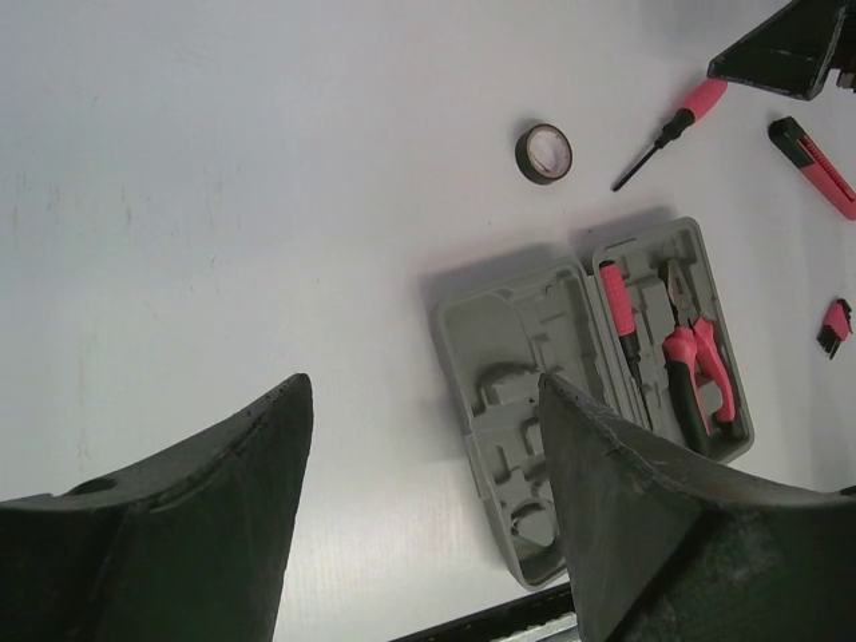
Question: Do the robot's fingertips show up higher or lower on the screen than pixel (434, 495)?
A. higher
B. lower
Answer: A. higher

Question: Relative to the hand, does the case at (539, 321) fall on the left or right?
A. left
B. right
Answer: B. right

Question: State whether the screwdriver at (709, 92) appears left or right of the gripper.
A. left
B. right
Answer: B. right

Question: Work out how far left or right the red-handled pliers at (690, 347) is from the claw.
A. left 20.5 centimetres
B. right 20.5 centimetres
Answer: B. right 20.5 centimetres

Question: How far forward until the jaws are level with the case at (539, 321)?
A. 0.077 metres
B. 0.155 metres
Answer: B. 0.155 metres

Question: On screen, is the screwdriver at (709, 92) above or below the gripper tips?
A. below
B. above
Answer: B. above

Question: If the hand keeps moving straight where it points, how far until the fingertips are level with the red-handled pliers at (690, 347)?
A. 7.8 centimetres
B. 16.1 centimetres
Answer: B. 16.1 centimetres

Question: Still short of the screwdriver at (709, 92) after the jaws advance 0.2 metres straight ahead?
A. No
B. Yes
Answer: B. Yes

